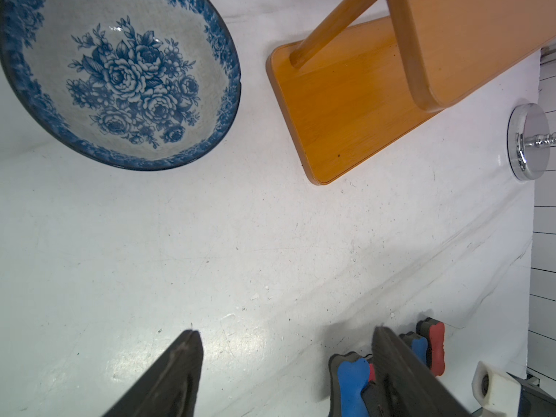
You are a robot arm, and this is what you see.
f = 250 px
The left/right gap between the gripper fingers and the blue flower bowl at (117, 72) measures 11 centimeters to the left.
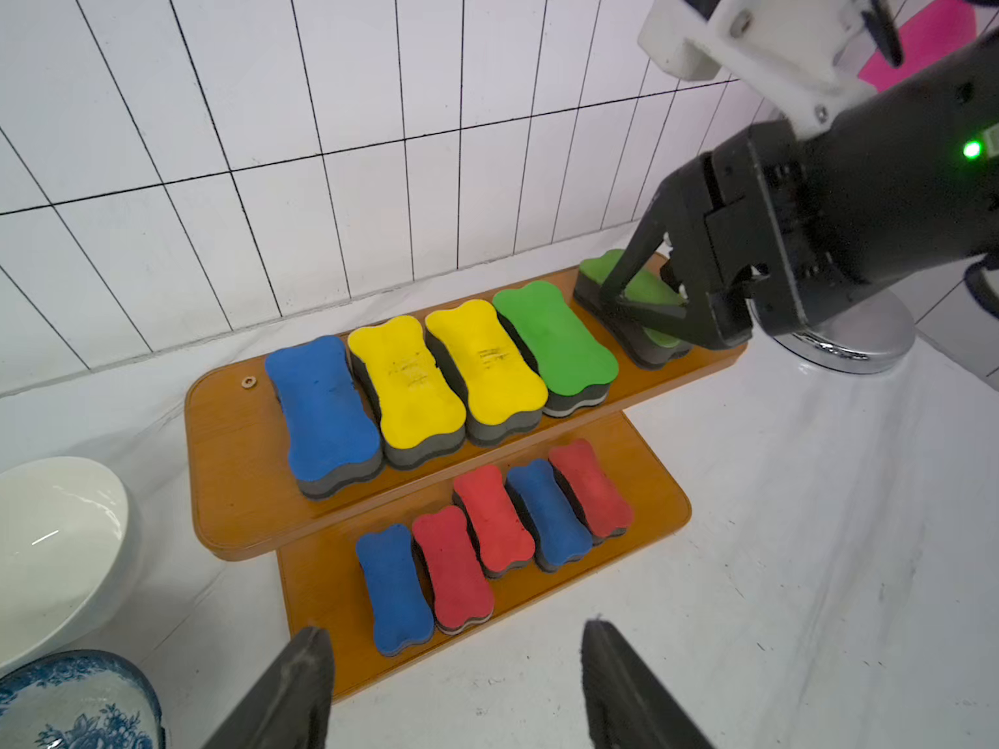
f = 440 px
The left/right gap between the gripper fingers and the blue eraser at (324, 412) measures 5 centimeters to the left.
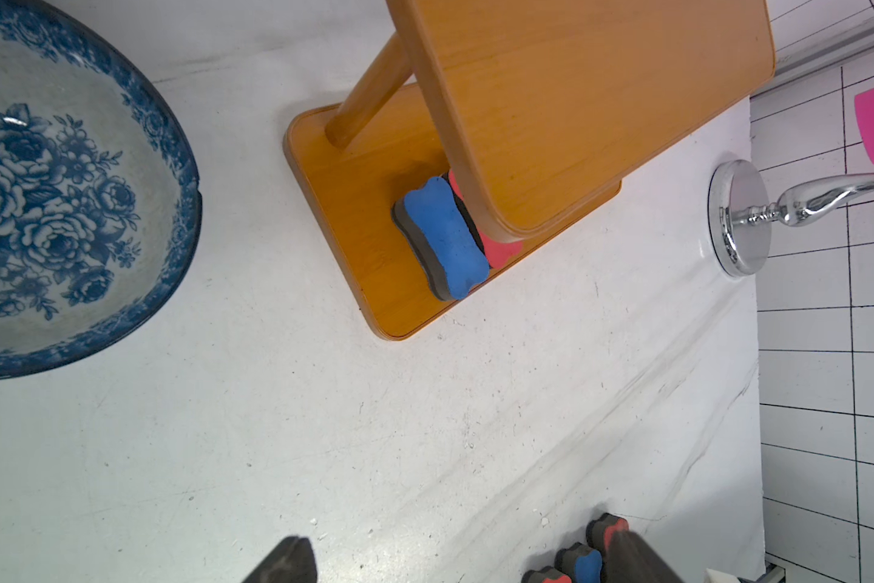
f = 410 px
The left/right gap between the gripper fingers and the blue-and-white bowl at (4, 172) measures 18 centimeters to the left.
